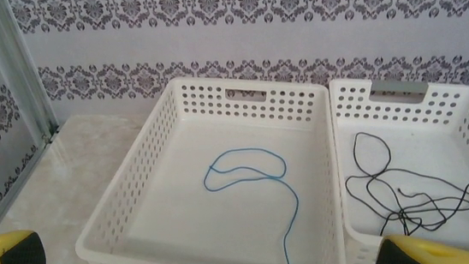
| the white basket at [159, 235] distance (gripper tips) | 351 mm |
